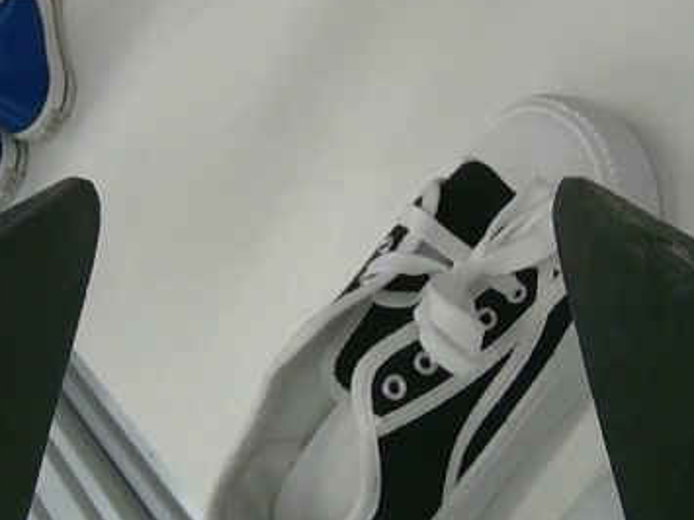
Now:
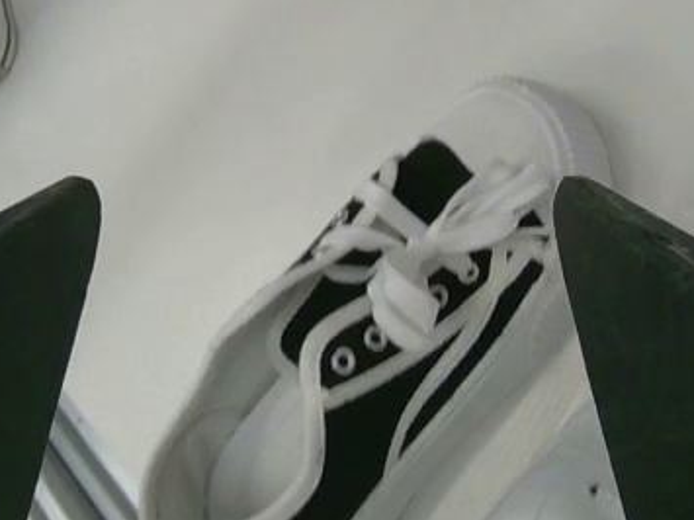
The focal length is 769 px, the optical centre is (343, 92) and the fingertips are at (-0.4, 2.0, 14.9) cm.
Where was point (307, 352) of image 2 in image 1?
[359, 380]
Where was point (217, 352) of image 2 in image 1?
[272, 382]
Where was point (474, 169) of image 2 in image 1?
[516, 188]
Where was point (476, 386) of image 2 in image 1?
[530, 407]
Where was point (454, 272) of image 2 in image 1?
[502, 293]
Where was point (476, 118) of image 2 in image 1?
[515, 137]
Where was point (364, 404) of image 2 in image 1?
[417, 430]
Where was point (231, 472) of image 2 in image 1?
[294, 501]
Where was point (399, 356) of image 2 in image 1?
[451, 381]
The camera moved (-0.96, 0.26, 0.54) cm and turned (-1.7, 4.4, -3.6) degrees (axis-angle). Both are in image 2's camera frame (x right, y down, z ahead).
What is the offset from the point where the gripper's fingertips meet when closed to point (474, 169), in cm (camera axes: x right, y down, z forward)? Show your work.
In image 1: (516, 188)
Lens distortion: small
With the camera's turn undone = (516, 188) rotated by (1.7, -4.4, 3.6) degrees = (449, 172)
Shift in x = 449 − 474 = -25 px
Pixels from centre = 449 − 343 = 106 px
Depth = (focal length × move right − pixels from centre × move ahead) ÷ shift = (769 × (-0.96) − 106 × 0.54) ÷ (-25) = (-738.24 − 57.24) ÷ (-25) = -795.48 ÷ (-25) = 31.8 cm
Right of the camera = (x − centre x) × depth ÷ focal length = (474 − 343) × 31.8 ÷ 769 = 5.4 cm
Down from the camera = (y − centre y) × depth ÷ focal length = (169 − 92) × 31.8 ÷ 769 = 3.2 cm
Offset = (right, down, depth) − fingertips = (5.4, 3.2, 31.8) − (-0.4, 2.0, 14.9) = (5.8, 1.2, 16.9) cm
Between the fingers? no
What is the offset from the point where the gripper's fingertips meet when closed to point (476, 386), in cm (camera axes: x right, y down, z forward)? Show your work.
In image 1: (530, 407)
Lens distortion: small
With the camera's turn undone = (530, 407) rotated by (1.7, -4.4, 3.6) degrees = (448, 385)
Shift in x = 448 − 476 = -28 px
Pixels from centre = 448 − 343 = 105 px
Depth = (focal length × move right − pixels from centre × move ahead) ÷ shift = (769 × (-0.96) − 105 × 0.54) ÷ (-28) = (-738.24 − 56.7) ÷ (-28) = -794.94 ÷ (-28) = 28.4 cm
Right of the camera = (x − centre x) × depth ÷ focal length = (476 − 343) × 28.4 ÷ 769 = 4.9 cm
Down from the camera = (y − centre y) × depth ÷ focal length = (386 − 92) × 28.4 ÷ 769 = 10.9 cm
Offset = (right, down, depth) − fingertips = (4.9, 10.9, 28.4) − (-0.4, 2.0, 14.9) = (5.3, 8.9, 13.5) cm
Between the fingers? no
